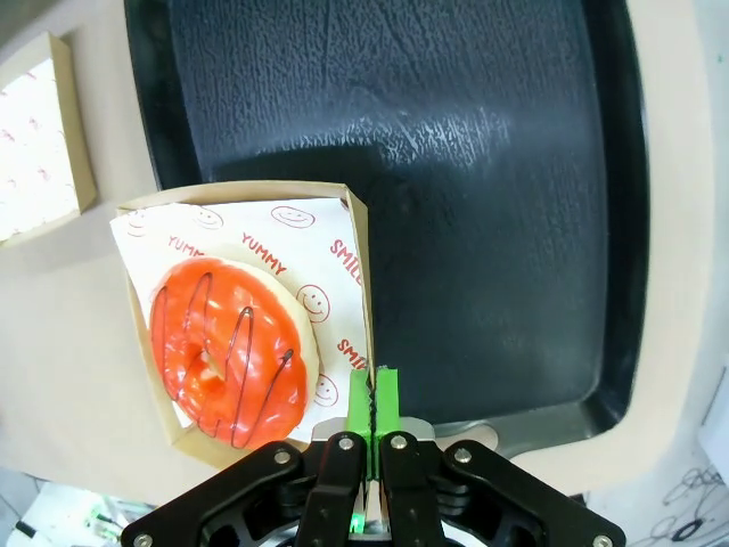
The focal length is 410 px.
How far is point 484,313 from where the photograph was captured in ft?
0.850

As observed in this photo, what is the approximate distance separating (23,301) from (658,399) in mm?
588

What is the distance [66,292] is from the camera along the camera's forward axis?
0.288 m

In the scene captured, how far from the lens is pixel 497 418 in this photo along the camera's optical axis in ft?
0.951

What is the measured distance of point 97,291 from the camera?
284 mm

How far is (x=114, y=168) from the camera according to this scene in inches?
9.53

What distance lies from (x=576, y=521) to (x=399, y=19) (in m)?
0.235

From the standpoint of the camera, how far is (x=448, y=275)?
25.1 centimetres

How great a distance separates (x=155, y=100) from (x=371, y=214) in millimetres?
150

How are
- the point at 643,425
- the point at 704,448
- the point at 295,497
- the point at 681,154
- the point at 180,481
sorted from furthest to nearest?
the point at 704,448
the point at 180,481
the point at 643,425
the point at 681,154
the point at 295,497

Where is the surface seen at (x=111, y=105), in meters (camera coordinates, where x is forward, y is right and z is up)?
(0.225, -0.176, 0.121)

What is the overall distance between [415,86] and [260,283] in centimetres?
14.1

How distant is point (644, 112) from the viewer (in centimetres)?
17.9

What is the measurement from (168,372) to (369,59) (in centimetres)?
19.1

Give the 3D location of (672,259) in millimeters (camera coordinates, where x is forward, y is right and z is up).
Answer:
(237, 213, 17)

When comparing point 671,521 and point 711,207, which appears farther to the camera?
point 671,521

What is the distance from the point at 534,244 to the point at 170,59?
0.832 ft

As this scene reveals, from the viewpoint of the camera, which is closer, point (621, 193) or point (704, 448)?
point (621, 193)

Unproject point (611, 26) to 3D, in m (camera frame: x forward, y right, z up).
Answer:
(0.172, 0.135, 0.144)

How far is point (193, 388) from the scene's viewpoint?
0.165m

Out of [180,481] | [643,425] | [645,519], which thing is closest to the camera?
[643,425]

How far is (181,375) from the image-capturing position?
165 mm

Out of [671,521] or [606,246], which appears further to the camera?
[671,521]
